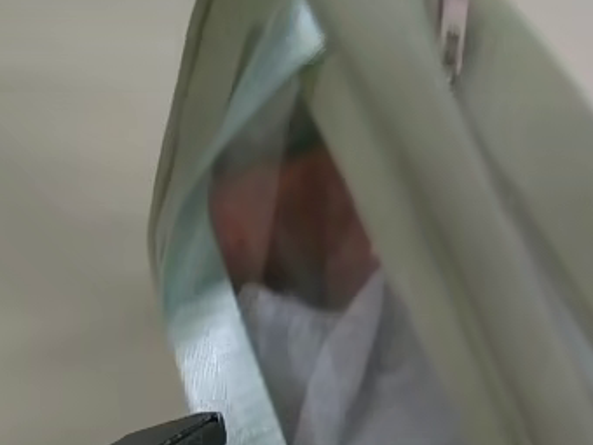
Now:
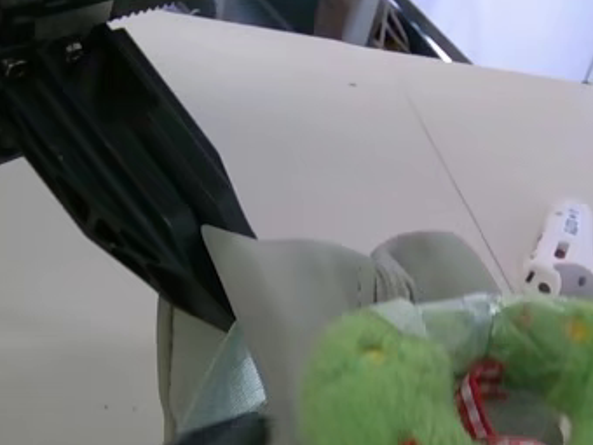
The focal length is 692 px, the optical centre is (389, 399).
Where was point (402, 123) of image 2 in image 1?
out of view
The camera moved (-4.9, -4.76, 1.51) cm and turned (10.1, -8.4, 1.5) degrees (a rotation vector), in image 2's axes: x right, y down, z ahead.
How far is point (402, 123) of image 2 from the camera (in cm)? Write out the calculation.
Match in image 1: out of view, so can't triangulate
Estimated depth ≈ 54.0 cm
